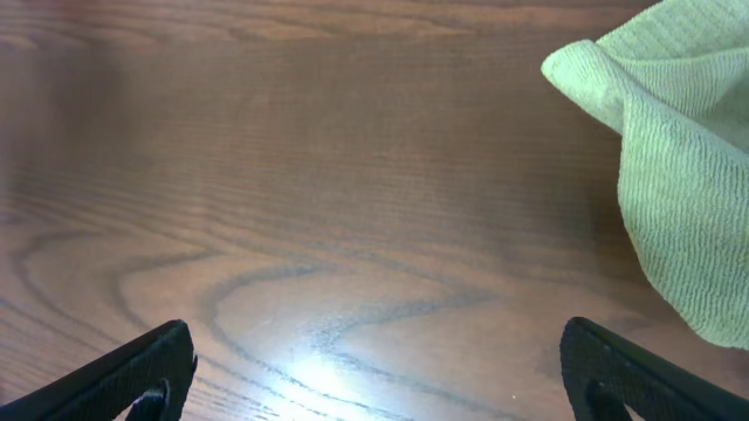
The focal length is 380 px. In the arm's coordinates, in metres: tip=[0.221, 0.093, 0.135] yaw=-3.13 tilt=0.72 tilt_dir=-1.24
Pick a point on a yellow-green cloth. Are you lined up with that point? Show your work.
Yellow-green cloth: pixel (657, 80)
Where the gripper would land if it went straight down: (436, 324)
Offset right in the picture ≈ 0.134 m
Offset up in the picture ≈ 0.138 m
Picture right, in the arm's axes = (cos(yaw), sin(yaw)) = (cos(-3.13), sin(-3.13)) = (-1.000, -0.012)
Picture up, in the arm's axes = (-sin(yaw), cos(yaw)) = (0.012, -1.000)
Move = offset right × picture right + offset up × picture up = 0.134 × (-1.000, -0.012) + 0.138 × (0.012, -1.000) = (-0.132, -0.140) m
New position = tip + move = (0.221, 0.093) + (-0.132, -0.140) = (0.089, -0.047) m
Length of the move = √((-0.132)² + (-0.140)²) = 0.192 m
Lined up (within 0.02 m)? 0.192 ≥ 0.02, so no
